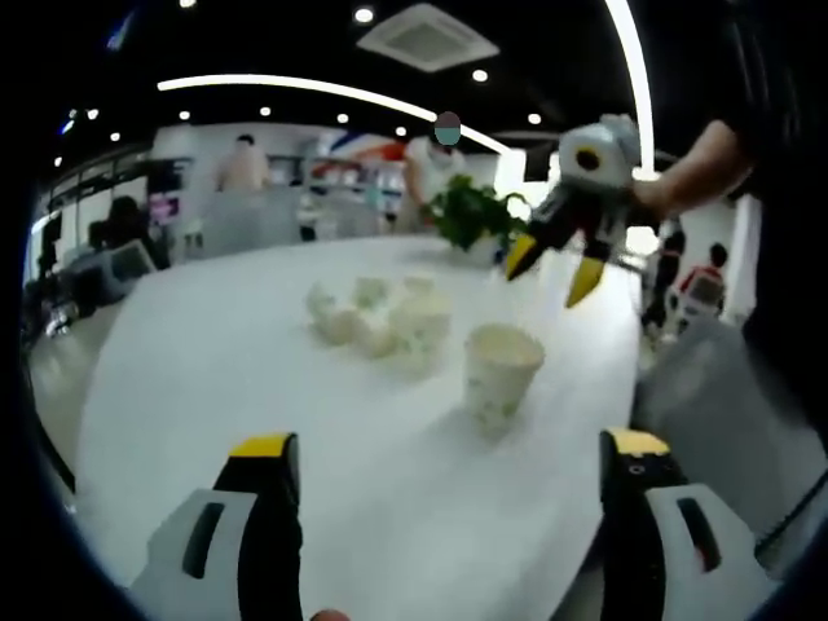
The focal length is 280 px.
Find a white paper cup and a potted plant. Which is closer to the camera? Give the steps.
White paper cup: pixel (421, 320), depth ~ 29.5 cm
Potted plant: pixel (470, 216), depth ~ 81.1 cm
Comparison: 29.5 < 81.1
Closer: white paper cup
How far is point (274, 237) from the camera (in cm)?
94.5
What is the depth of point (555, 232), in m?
0.241
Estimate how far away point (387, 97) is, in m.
2.966
